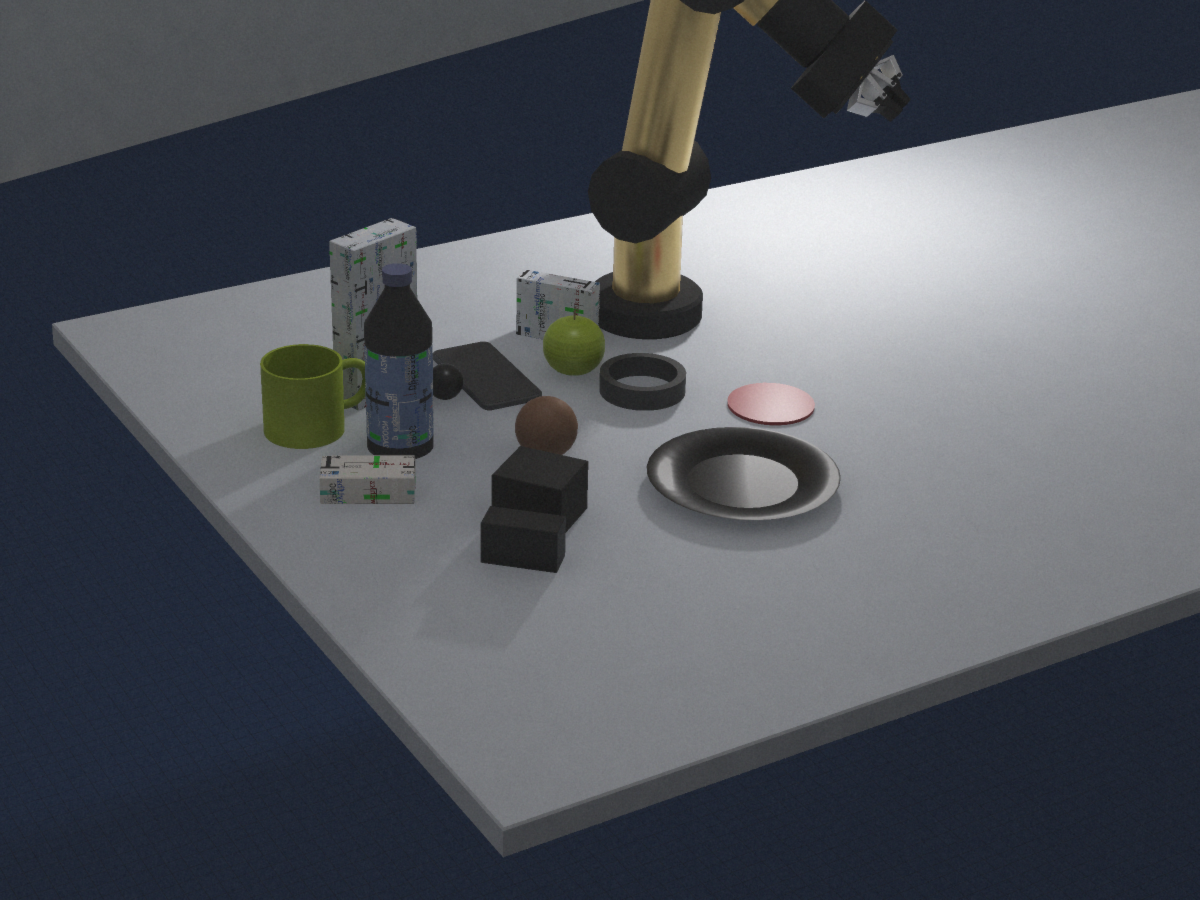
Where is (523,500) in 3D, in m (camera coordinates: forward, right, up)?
(2.200, -0.075, -0.049)

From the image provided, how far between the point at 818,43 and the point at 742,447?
0.430 m

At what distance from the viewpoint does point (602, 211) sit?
8.427 feet

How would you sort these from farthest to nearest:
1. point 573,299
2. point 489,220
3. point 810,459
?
point 489,220, point 573,299, point 810,459

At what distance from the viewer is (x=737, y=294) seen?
2731mm

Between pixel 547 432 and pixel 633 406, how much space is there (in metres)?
0.172

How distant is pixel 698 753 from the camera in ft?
6.216

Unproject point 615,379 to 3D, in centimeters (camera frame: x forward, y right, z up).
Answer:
(251.3, 1.7, 7.9)

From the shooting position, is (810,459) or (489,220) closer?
(810,459)

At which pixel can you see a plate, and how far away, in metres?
(743, 473), 2.322 metres

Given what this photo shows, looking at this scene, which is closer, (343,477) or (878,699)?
(878,699)

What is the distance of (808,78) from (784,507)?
456 mm

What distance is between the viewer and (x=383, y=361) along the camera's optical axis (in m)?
2.285

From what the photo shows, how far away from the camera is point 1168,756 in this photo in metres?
3.516

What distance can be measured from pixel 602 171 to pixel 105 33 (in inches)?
132.13

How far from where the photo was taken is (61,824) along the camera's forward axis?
129.89 inches

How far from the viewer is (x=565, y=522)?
7.072ft

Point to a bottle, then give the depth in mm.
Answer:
(398, 370), 2287 mm

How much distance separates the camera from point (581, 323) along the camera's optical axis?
249.6 cm
